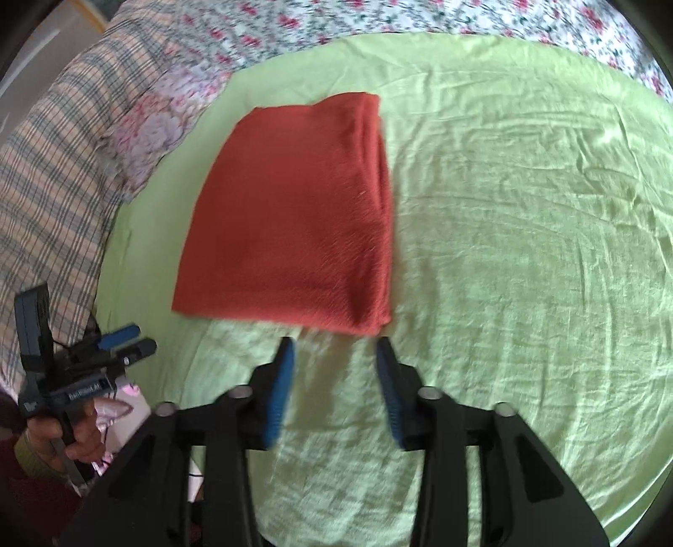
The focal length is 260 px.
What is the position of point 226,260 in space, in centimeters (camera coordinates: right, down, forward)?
(-10.7, -1.7, 24.1)

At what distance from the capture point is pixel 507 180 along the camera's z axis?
0.606 feet

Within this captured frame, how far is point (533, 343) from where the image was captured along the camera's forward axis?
124mm

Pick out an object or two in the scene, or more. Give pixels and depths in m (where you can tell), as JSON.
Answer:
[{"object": "folded rust-red knit garment", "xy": [294, 222], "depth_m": 0.221}, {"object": "checked blanket", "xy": [50, 177]}, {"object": "pink flowered pillow", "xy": [155, 126], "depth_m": 0.495}]

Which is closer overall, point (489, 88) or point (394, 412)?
point (394, 412)

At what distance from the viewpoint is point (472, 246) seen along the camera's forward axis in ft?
0.573

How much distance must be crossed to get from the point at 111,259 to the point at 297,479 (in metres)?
0.609

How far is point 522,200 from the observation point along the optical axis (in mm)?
170

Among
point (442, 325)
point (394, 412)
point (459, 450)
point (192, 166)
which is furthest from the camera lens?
point (192, 166)

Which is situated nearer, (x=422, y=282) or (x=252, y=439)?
(x=252, y=439)

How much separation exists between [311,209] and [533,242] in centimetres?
18.5

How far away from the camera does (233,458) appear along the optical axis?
0.164 feet

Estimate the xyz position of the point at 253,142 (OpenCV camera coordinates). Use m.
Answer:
(-0.107, -0.179, 0.300)

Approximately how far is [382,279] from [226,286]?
0.483 ft

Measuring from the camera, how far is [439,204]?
209mm

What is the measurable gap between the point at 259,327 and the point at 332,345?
80 mm

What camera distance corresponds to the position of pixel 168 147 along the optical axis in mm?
556

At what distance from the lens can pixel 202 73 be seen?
0.512m
